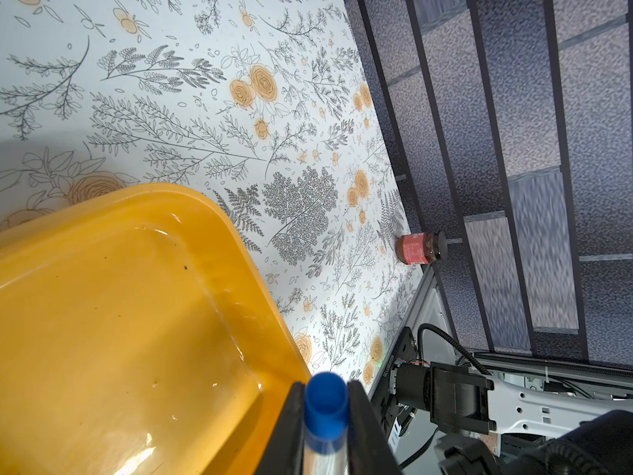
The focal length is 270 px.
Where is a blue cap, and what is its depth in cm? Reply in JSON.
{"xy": [325, 390], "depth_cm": 8.2}
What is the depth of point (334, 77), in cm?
44.0
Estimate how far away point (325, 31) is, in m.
0.433
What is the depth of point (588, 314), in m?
0.554
